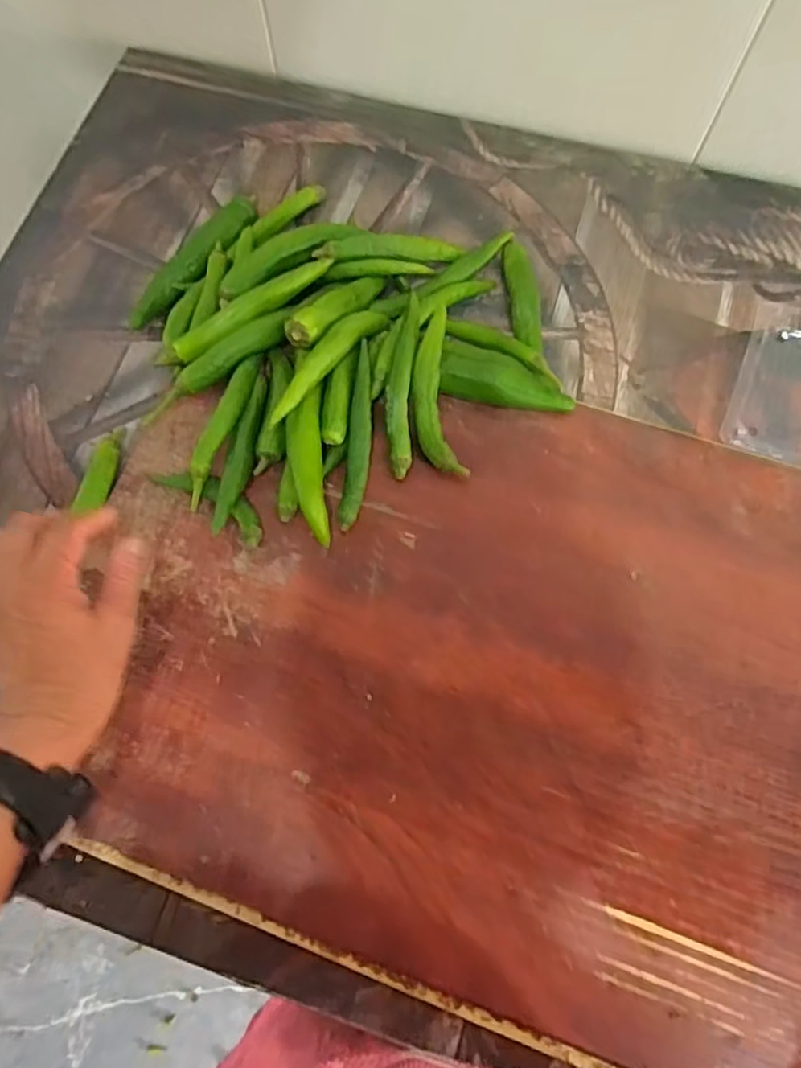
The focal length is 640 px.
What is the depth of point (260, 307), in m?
0.470
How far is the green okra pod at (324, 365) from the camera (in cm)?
46.3
